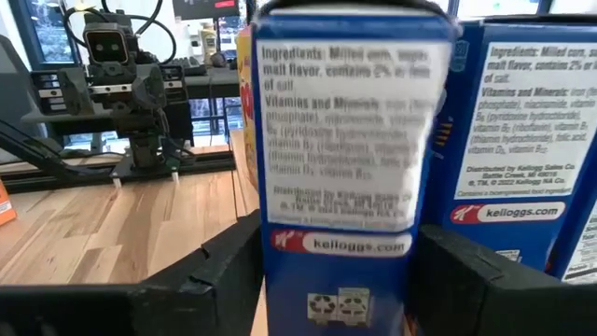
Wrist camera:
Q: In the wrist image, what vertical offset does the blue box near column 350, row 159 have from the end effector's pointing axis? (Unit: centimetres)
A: up by 3.3
